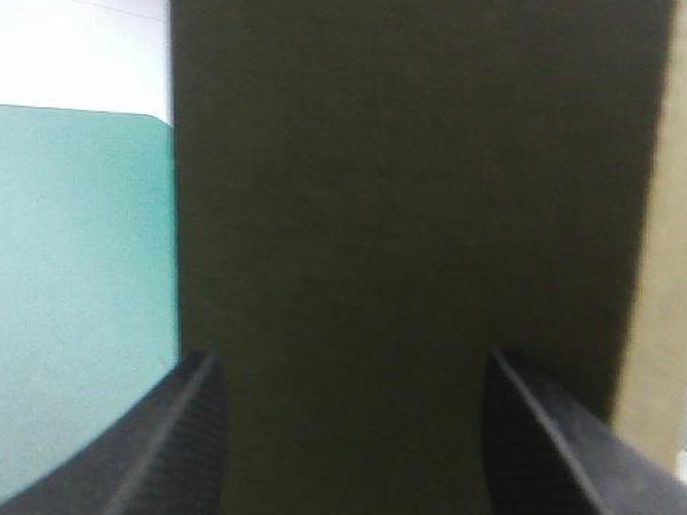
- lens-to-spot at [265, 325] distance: 13.2 cm
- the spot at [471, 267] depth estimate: 11.6 cm
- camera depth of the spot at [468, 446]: 12.5 cm
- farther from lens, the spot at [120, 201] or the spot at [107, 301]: The spot at [120, 201]
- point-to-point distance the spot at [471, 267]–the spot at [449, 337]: 1.3 cm
